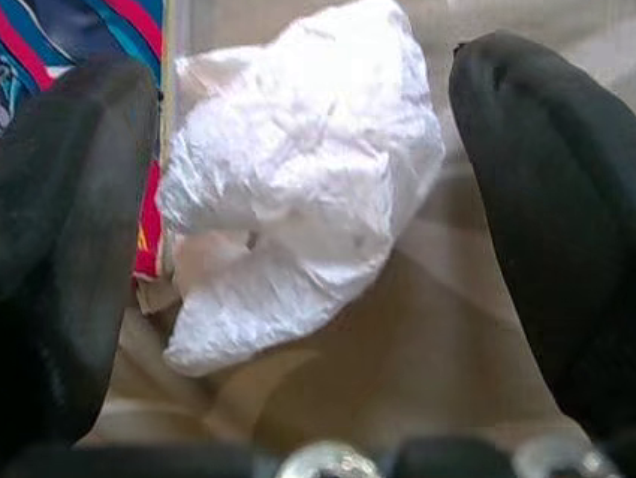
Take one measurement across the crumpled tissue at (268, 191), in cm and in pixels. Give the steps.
True size ≈ 4.9 cm
Edges: (173, 232), (439, 120)
Size in pixels = √((439 − 173)² + (232 − 120)²) = 289 px
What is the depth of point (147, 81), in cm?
9.1
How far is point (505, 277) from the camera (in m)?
0.09
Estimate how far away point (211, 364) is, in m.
0.11
